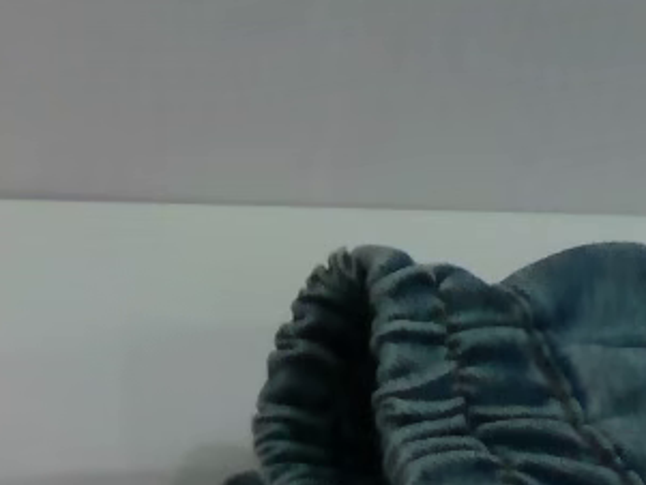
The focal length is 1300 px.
What's the range from the camera to the point at 617,59, in cm? Roughly is fine. 42
Guess how far the point at 35,11 is from the lens. Report lengths in cm. Roughly is fine. 33
Say the depth of the point at 576,33. Report lengths in cm. Roughly is fine. 40
Given the point at 84,327 and the point at 565,155, return the one closer to the camera. point at 84,327
For this image, determine the depth of the point at 228,295. Report lengths in cm. Roughly is fine. 36
What distance separates the point at 250,11 from the camera, in cm? Roughly is fine. 36
Measure the point at 250,11 to the point at 617,59, straight line. Report lengths in cm. Roughly is fine. 13
